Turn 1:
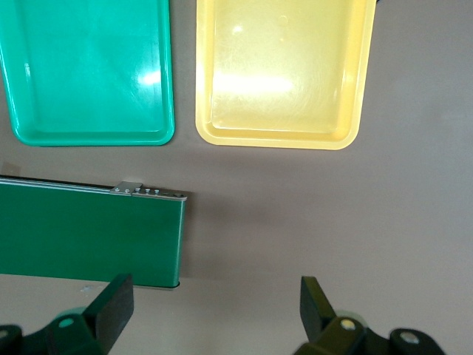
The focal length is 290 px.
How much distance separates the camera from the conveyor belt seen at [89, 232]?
around 440mm
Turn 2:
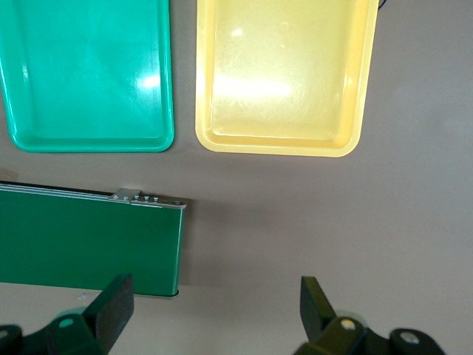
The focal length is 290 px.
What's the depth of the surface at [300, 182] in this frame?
around 500mm
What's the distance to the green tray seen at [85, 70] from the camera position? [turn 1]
around 452mm
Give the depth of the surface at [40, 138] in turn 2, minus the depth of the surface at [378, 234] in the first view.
-73mm
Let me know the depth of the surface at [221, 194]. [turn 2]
around 498mm
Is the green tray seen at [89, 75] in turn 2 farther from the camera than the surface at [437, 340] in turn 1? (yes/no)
no
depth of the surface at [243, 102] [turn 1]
around 473mm
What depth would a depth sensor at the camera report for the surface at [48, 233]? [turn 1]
around 437mm
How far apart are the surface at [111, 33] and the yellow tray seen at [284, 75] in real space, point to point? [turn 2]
around 277mm
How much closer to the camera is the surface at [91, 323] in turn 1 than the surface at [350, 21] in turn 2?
333mm
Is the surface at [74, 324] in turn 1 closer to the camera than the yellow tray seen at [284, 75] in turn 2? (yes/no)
yes
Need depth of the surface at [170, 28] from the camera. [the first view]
around 443mm
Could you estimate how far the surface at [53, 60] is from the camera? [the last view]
around 441mm
